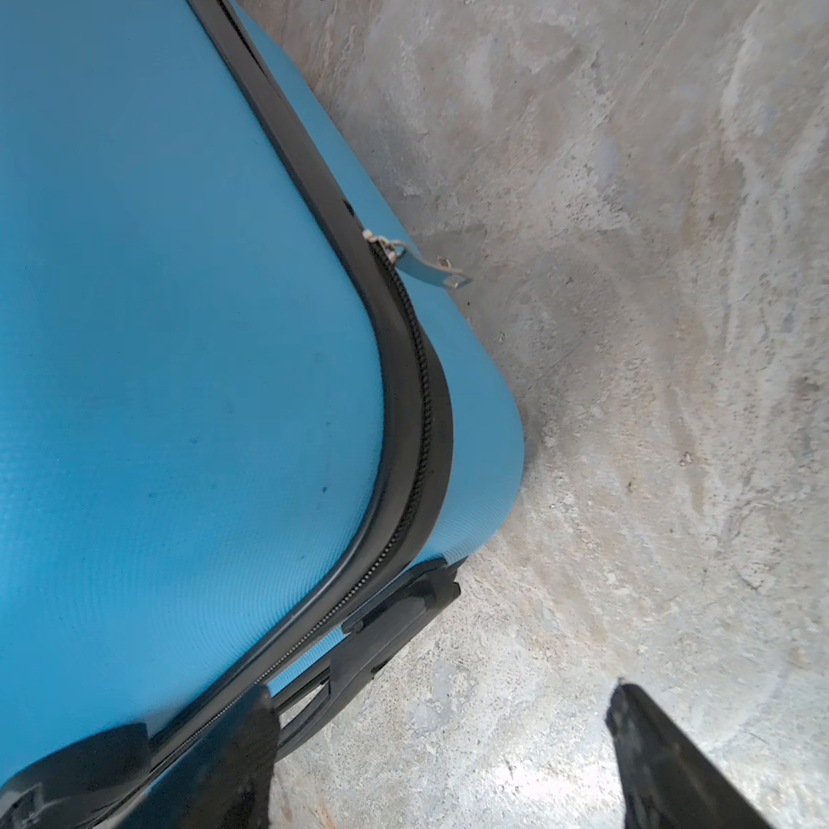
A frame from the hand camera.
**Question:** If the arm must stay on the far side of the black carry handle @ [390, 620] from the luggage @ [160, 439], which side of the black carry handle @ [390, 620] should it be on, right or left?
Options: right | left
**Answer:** right

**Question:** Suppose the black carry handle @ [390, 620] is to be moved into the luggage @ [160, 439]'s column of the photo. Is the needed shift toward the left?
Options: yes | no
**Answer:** yes

